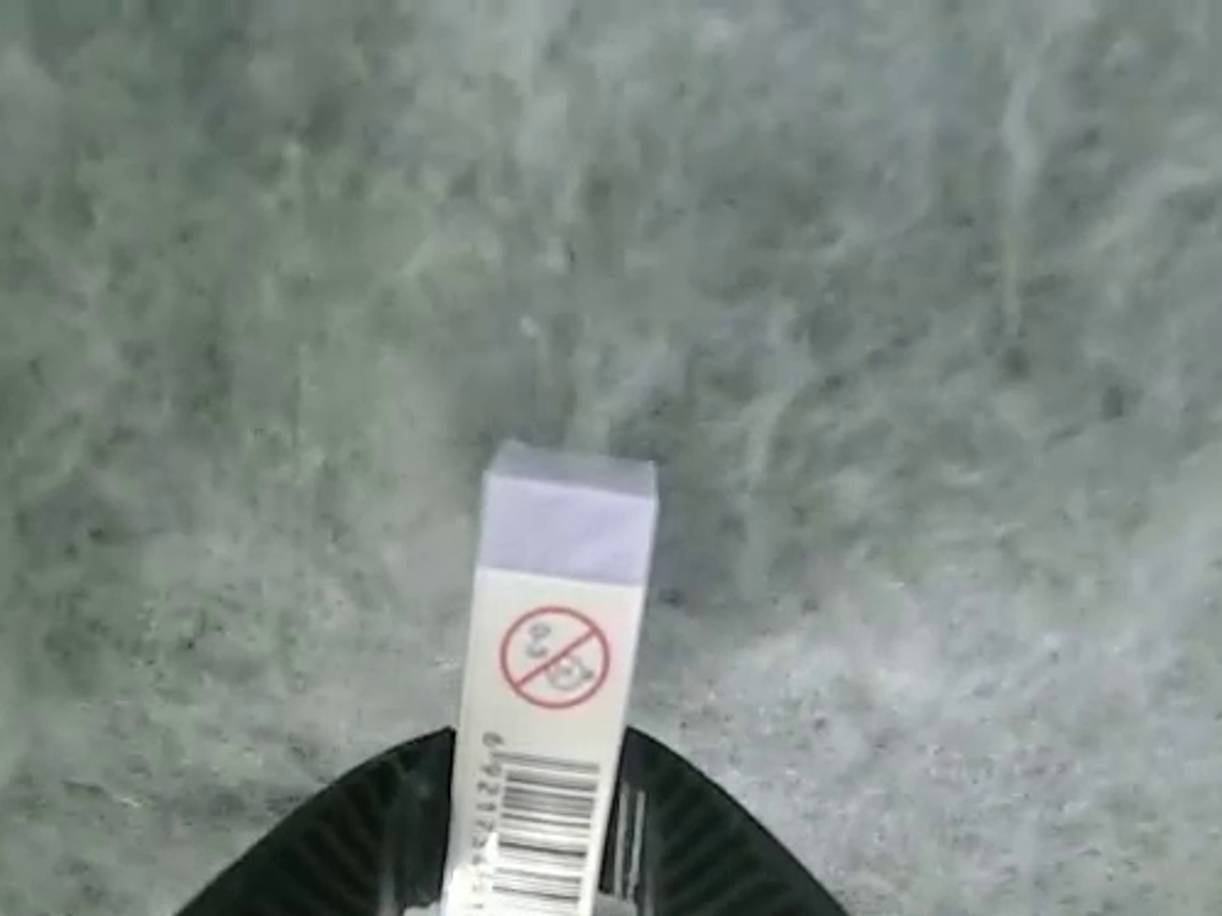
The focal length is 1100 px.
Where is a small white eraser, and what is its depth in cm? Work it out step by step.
Location: (566, 515)
Edges: (459, 734), (619, 757)
Span in pixels = sqrt((619 - 459)**2 + (757 - 734)**2) = 162 px
Actual span ~ 1.7 cm
Depth = focal length * actual span / span in pixels = 1100 * 1.7 / 162 = 11.5 cm
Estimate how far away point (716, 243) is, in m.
0.109
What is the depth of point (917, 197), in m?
0.107
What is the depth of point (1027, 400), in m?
0.120
